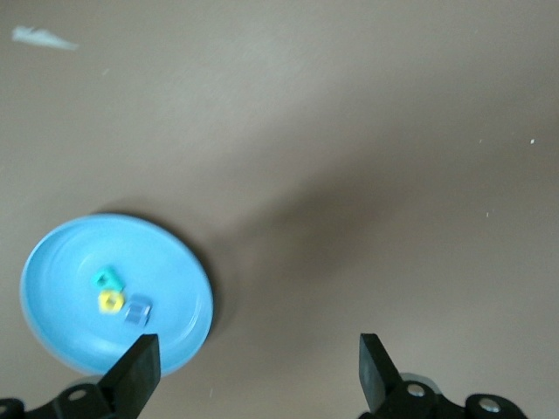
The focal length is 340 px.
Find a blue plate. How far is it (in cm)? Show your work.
Location: (163, 278)
Edge pixels: (21, 292), (211, 295)
Size in pixels = sqrt((211 - 21)^2 + (295 - 292)^2) = 190 px
Actual size: about 19.7 cm
Distance from the camera = focal length * actual size / size in pixels = 340 * 19.7 / 190 = 35.3 cm
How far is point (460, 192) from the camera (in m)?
0.355
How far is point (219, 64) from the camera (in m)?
0.313
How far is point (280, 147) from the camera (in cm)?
33.7
